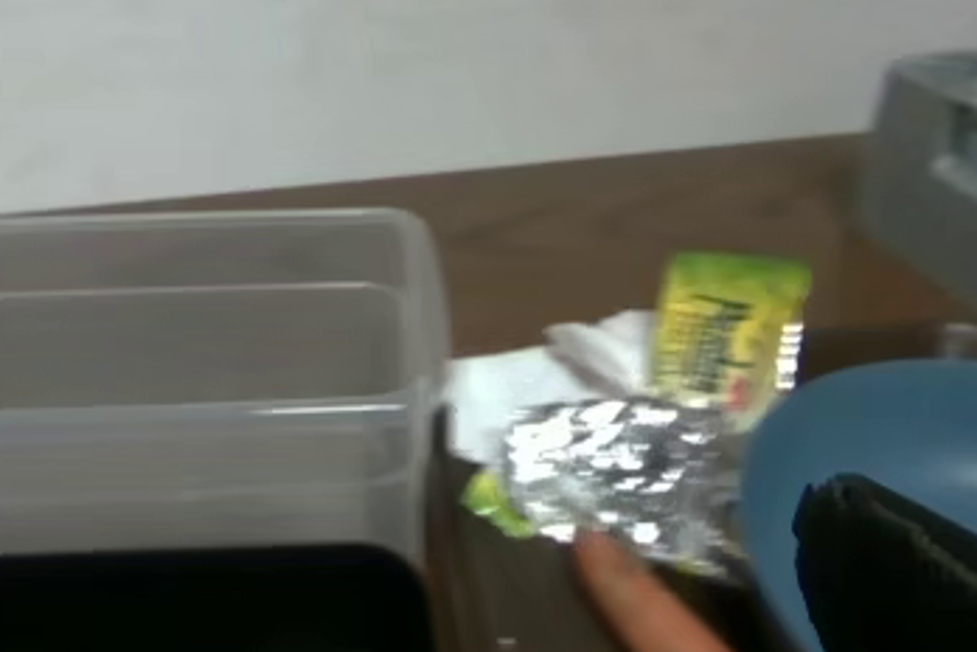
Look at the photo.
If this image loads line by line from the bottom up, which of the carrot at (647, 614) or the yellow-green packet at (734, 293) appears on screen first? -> the carrot
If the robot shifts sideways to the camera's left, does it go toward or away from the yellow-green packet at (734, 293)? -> away from
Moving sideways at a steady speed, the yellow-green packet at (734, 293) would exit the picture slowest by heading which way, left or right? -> left
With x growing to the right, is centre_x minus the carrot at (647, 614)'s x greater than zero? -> no
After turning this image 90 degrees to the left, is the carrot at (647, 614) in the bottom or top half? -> top
